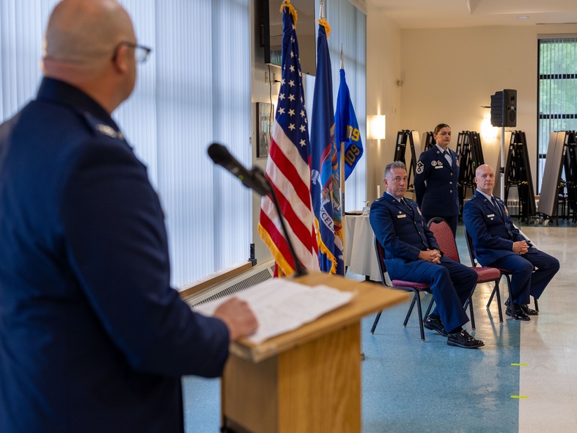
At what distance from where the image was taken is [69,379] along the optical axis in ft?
4.11

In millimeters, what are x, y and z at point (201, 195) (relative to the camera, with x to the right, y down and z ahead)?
(-698, -169, 5879)

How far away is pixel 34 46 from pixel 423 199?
572cm

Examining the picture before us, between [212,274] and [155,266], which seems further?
[212,274]

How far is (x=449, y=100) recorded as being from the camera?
1561cm

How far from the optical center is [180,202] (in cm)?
547

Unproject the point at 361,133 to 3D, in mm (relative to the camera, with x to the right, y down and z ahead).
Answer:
(1189, -1349, 11778)

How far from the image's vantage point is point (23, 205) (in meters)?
1.23

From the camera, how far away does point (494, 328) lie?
6.08 m

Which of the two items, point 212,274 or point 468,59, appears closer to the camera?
point 212,274

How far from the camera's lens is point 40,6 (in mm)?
3895

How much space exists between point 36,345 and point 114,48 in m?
0.54

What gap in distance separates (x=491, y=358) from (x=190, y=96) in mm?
2994

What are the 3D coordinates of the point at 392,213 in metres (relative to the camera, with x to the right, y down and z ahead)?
(0.82, -0.02, 5.75)

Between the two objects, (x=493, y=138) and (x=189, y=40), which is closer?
(x=189, y=40)

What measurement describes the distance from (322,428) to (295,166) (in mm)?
3029

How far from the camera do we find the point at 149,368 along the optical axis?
4.10ft

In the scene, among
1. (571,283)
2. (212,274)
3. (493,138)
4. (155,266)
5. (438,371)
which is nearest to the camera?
(155,266)

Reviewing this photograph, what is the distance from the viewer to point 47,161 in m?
1.22

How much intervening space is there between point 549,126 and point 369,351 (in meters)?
12.0

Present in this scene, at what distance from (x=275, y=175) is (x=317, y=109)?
100cm

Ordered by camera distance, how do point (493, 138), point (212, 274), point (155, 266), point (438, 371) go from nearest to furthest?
point (155, 266), point (438, 371), point (212, 274), point (493, 138)

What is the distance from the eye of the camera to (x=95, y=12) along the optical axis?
4.24 feet
